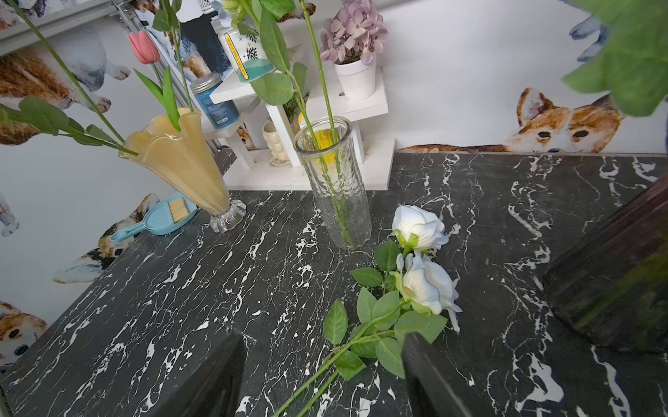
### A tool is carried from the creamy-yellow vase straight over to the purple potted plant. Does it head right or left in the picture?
Right.

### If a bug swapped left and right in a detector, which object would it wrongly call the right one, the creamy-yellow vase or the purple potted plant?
The creamy-yellow vase.

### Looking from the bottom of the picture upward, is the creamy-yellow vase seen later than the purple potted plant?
No.

